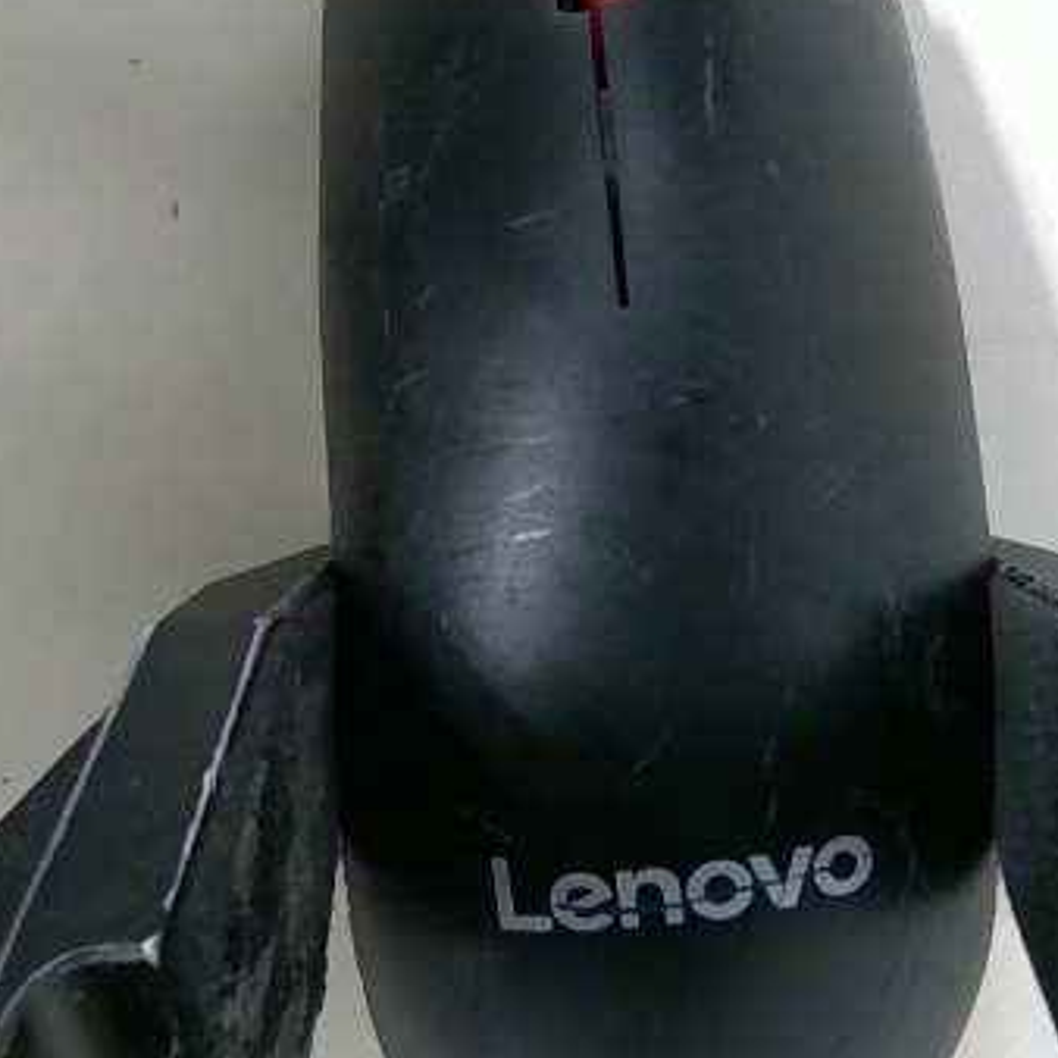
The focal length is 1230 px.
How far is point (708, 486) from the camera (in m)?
0.085
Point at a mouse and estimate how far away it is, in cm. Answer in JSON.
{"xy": [665, 683], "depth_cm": 8.2}
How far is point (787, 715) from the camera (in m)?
0.082
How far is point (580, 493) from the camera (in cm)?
8.6
